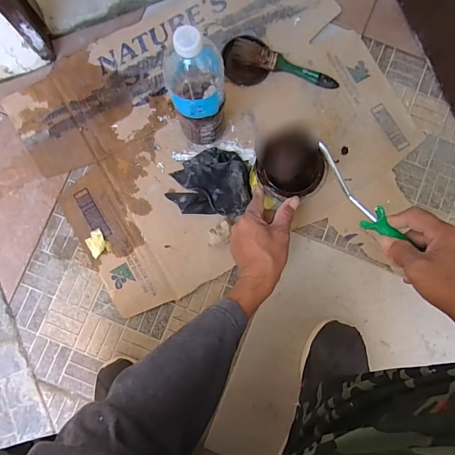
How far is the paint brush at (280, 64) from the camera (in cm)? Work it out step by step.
Edge pixels: (231, 46), (338, 87)
Real span parallel to the image plane ≈ 20.5 cm
Span in the image = √((338 − 231)² + (87 − 46)²) = 115 px
Focal length ≈ 350 px
Distance = focal length × real span / span in the image = 350 × 20.5 / 115 = 62.4 cm
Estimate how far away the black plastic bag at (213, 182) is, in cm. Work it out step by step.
Edge pixels: (164, 194), (251, 194)
Real span parallel to the image plane ≈ 15.1 cm
Span in the image = 251 − 164 = 87 px
Distance = focal length × real span / span in the image = 350 × 15.1 / 87 = 60.7 cm
